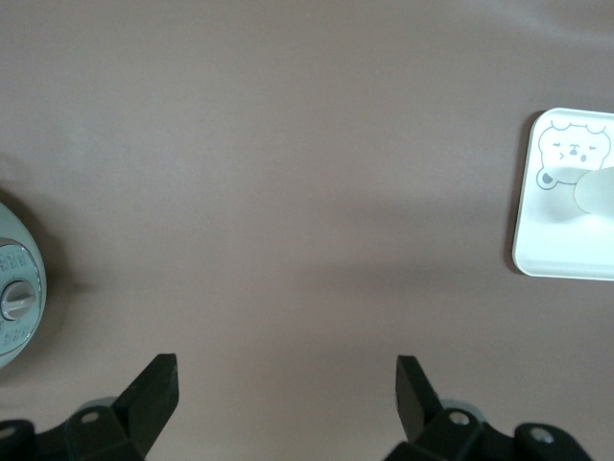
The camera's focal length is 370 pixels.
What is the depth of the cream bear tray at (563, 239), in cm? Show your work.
Real size ~ 22.5 cm
Opposite edges: (563, 109), (563, 277)
Apparent size = 277 - 109 = 168 px
Depth = focal length * real size / apparent size = 370 * 22.5 / 168 = 49.6 cm
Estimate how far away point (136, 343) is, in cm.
48.2
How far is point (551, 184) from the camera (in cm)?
49.5
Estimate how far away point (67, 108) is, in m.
0.436
